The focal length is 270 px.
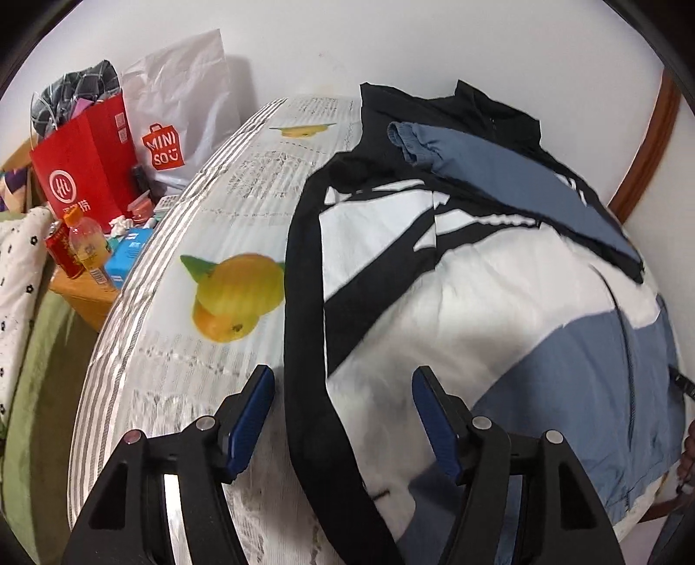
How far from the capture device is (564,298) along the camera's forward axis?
0.164 metres

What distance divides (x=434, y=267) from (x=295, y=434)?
13.0cm

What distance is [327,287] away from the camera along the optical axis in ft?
0.409

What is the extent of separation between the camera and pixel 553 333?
135mm

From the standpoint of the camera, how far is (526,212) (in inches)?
8.93

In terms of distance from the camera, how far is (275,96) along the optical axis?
1.337 feet

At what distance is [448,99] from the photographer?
14.50 inches

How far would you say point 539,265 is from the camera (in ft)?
0.599

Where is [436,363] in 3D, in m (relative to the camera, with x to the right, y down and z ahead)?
(0.050, 0.034, 0.136)

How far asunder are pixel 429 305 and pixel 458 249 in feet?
0.197

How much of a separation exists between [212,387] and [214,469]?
0.211 ft

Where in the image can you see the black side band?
(303, 326)

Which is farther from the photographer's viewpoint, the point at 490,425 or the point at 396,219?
the point at 396,219

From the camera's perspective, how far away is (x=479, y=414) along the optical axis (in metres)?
0.116

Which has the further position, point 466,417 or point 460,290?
point 460,290

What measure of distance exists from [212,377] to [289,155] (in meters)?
0.227

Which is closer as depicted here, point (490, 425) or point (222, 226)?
point (490, 425)

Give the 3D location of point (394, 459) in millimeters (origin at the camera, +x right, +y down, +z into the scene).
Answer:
(20, 65, 94)
